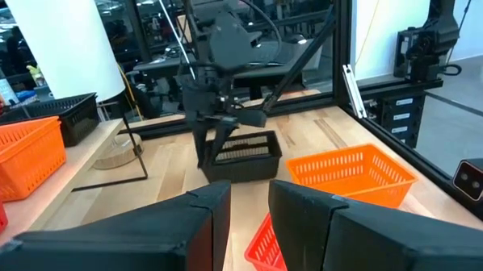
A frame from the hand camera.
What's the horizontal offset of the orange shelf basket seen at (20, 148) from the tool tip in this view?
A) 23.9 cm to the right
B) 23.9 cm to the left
B

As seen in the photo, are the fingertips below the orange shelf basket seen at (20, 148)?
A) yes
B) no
A

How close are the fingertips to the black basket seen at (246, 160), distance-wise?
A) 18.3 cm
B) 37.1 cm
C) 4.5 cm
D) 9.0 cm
B

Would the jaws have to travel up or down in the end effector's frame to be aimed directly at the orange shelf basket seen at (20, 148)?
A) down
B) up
A

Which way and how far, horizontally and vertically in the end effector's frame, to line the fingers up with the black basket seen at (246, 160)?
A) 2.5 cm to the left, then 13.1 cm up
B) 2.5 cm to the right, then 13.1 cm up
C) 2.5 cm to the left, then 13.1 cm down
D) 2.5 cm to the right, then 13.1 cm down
D

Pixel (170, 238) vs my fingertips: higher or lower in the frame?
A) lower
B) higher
A

